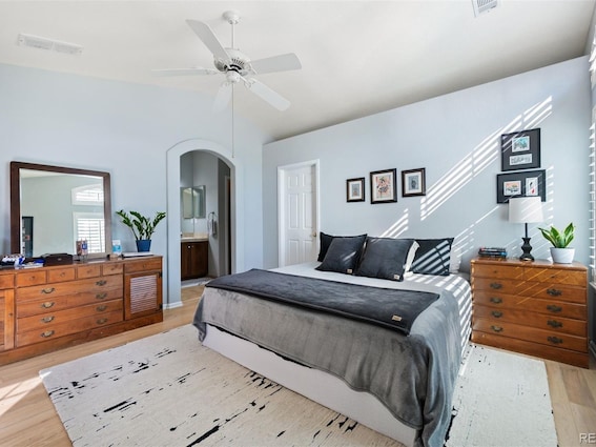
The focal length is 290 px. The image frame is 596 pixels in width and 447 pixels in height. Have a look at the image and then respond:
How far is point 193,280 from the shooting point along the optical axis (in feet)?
19.8

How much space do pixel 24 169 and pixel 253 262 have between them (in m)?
3.27

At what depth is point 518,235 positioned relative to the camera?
9.46 feet

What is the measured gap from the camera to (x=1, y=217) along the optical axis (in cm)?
308

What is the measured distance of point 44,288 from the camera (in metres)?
2.85

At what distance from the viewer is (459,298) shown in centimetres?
239

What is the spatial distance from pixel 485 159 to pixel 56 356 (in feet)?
15.3

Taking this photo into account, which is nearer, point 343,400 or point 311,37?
point 343,400

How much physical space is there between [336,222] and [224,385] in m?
2.76

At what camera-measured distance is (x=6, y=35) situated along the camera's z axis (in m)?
2.78

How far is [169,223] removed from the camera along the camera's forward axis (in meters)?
4.32

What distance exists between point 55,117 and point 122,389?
308 centimetres

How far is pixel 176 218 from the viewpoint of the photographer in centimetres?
437

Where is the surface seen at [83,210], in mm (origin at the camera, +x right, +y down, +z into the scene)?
(-2525, -150, 3567)

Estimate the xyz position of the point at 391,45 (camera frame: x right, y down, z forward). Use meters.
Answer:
(0.99, -1.87, 3.02)

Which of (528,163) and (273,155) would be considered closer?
(528,163)

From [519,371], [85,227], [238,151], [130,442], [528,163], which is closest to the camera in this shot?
[130,442]

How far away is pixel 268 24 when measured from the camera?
2.88 metres

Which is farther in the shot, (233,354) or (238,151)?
(238,151)

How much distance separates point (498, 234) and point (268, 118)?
3918mm

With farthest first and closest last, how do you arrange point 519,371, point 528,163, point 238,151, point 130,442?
point 238,151 → point 528,163 → point 519,371 → point 130,442

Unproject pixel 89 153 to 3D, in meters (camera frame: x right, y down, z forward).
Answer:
(-2.52, -0.86, 3.66)

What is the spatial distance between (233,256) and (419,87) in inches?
151
